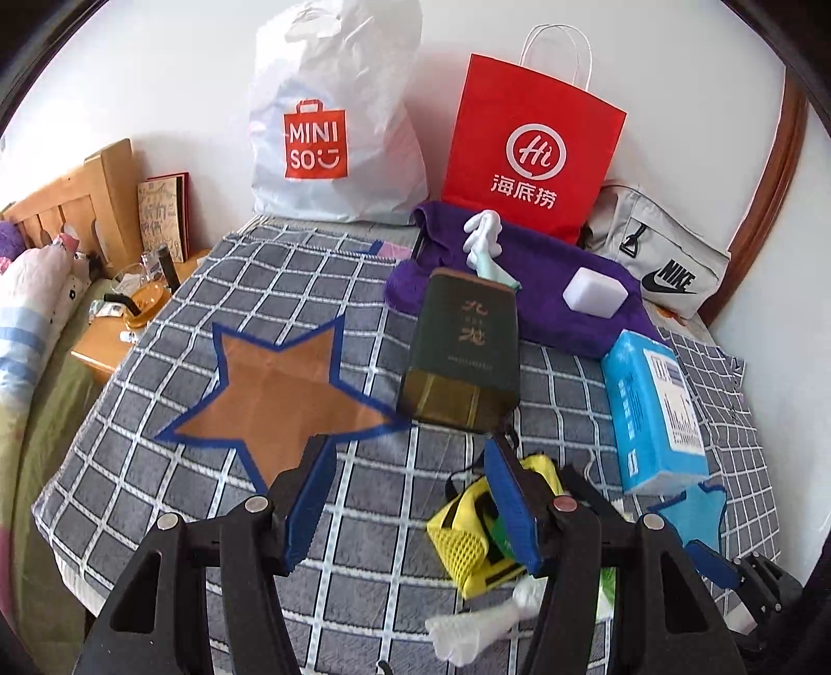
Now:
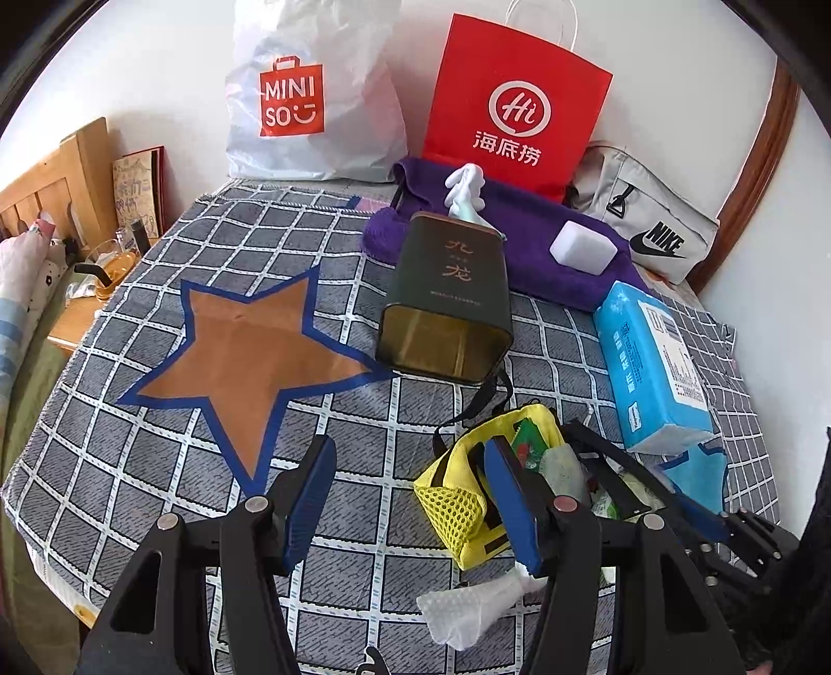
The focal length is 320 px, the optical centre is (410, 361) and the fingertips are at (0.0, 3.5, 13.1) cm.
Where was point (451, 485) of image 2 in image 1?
[459, 527]
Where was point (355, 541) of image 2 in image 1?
[374, 571]
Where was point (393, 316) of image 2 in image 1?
[413, 376]
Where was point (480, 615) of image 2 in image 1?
[479, 637]
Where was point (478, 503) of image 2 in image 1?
[481, 544]
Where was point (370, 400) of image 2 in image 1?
[390, 448]
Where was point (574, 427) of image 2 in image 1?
[574, 480]
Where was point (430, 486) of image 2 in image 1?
[441, 527]
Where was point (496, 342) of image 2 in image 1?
[505, 400]
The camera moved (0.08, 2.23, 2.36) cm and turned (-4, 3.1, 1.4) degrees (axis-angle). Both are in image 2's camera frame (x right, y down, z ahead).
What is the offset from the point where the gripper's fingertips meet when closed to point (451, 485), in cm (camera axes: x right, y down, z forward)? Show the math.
Same point in image 1: (459, 527)
Lens distortion: too large to triangulate
Depth by eye ≈ 15.1 cm
Right of the camera ≈ 2.0 cm
Down from the camera ≈ 6.2 cm
Offset = (right, down, depth) − fingertips = (2.0, 6.2, 15.1) − (0.0, 3.5, 13.1) = (2.0, 2.7, 2.0) cm
Between the fingers? no
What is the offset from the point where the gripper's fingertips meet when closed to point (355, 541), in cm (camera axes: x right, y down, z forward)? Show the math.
Same point in image 1: (374, 571)
Lens distortion: too large to triangulate
Depth by eye ≈ 15.1 cm
Right of the camera ≈ -3.0 cm
Down from the camera ≈ 9.7 cm
Offset = (right, down, depth) − fingertips = (-3.0, 9.7, 15.1) − (0.0, 3.5, 13.1) = (-3.0, 6.2, 2.0) cm
Between the fingers? no
